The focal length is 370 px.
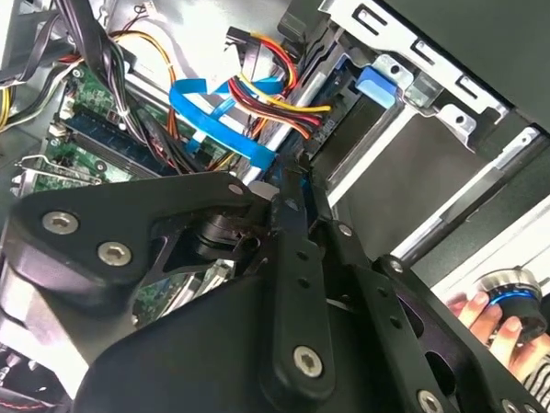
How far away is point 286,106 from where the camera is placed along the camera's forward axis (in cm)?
15.8

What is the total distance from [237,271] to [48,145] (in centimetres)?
30.0

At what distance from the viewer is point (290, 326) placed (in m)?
0.068

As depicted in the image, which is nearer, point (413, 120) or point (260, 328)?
point (260, 328)

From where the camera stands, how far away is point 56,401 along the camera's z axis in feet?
0.999

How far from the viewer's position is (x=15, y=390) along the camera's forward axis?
29.2 cm

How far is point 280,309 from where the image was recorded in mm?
70

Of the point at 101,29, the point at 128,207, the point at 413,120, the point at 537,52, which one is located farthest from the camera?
the point at 413,120

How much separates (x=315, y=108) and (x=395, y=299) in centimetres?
9.2

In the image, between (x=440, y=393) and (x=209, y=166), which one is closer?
(x=440, y=393)

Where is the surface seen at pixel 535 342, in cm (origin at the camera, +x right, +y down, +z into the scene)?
(27.4, 14.3, 38.4)

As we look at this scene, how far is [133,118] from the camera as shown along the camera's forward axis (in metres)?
0.244

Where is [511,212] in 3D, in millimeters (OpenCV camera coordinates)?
(101, 3, 156)

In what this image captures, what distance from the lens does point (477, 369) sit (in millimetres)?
87

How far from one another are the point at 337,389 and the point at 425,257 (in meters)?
0.119

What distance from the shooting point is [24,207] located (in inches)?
2.65

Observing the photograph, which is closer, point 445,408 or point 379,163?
point 445,408

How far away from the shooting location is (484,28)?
0.390 ft

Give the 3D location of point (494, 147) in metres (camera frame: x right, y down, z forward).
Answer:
(0.088, -0.024, 0.147)

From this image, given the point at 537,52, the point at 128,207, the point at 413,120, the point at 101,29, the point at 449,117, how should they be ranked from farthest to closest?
the point at 413,120
the point at 101,29
the point at 449,117
the point at 537,52
the point at 128,207

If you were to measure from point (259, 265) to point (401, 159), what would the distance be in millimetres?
197

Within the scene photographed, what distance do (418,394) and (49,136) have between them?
365 millimetres

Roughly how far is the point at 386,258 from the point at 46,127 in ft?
1.097
